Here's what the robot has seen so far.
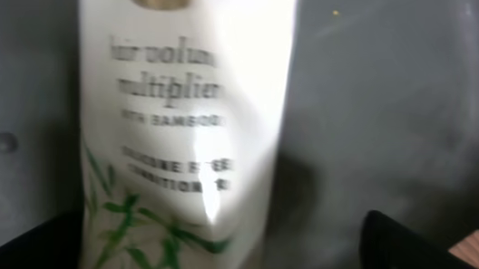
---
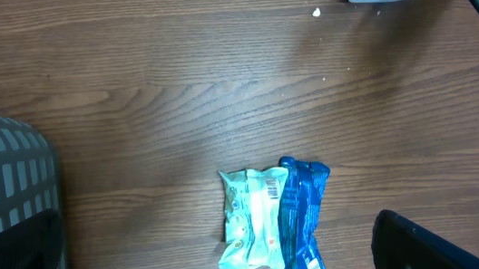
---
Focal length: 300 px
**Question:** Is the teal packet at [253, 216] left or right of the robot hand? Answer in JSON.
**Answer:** {"result": "right"}

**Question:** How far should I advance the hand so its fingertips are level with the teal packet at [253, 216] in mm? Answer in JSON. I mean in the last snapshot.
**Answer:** {"result_mm": 192}

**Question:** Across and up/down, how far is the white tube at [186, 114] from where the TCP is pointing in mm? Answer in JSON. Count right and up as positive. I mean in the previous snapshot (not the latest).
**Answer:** {"right_mm": -6, "up_mm": 42}

